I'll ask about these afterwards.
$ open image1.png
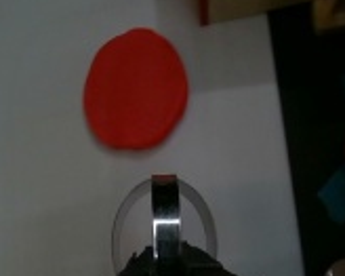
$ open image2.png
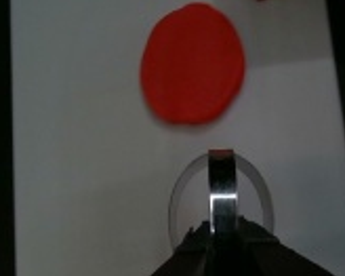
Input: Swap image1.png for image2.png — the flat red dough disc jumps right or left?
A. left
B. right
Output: B
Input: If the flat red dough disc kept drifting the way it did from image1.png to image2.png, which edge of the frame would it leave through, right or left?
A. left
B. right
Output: B
